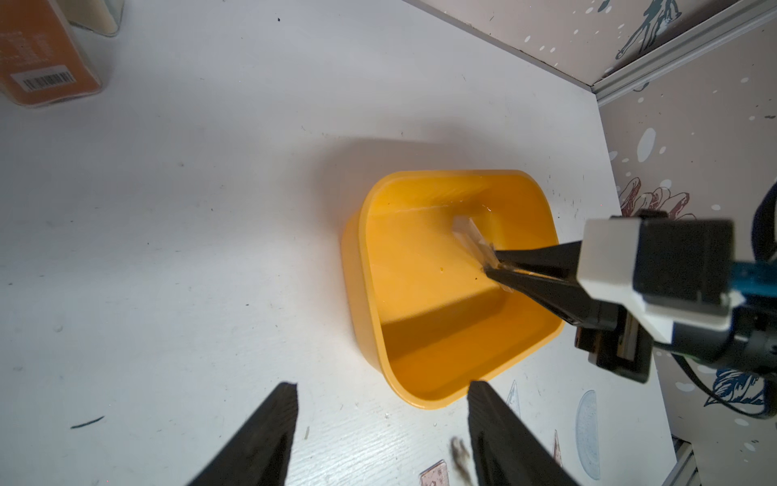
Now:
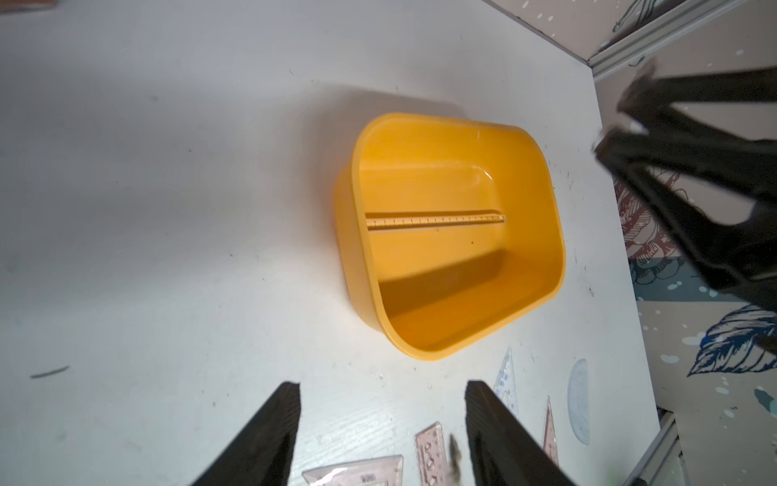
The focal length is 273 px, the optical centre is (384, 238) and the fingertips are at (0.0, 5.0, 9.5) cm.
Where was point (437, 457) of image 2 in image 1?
out of view
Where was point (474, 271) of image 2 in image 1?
[478, 305]
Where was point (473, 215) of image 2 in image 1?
[477, 251]
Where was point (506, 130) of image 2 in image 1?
[507, 175]
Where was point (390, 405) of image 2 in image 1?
[396, 444]
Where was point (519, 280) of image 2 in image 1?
[526, 315]
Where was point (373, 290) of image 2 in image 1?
[376, 334]
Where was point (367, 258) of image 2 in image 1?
[370, 302]
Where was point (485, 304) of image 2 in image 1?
[489, 344]
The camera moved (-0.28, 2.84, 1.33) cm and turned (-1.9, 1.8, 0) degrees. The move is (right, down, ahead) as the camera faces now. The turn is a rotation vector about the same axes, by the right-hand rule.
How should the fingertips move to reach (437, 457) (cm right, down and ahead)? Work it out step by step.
In image 1: out of view, so can't triangulate
Depth: about 25.1 cm
Right of the camera: about 4.9 cm
Down from the camera: about 18.9 cm
Offset = (right, down, depth) - fingertips = (4.9, 18.9, 25.1) - (0.0, 5.0, 9.5) = (4.9, 13.9, 15.6) cm
Between the fingers? no
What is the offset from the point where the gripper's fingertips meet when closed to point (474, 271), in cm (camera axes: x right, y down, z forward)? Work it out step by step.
In image 1: (478, 305)
Lens distortion: small, but non-square pixels can throw off triangulation
Depth: about 30.7 cm
Right of the camera: about 10.2 cm
Down from the camera: about 3.5 cm
Offset = (right, down, depth) - fingertips = (10.2, 3.5, 30.7) - (0.0, 5.0, 9.5) = (10.2, -1.5, 21.2) cm
Between the fingers? no
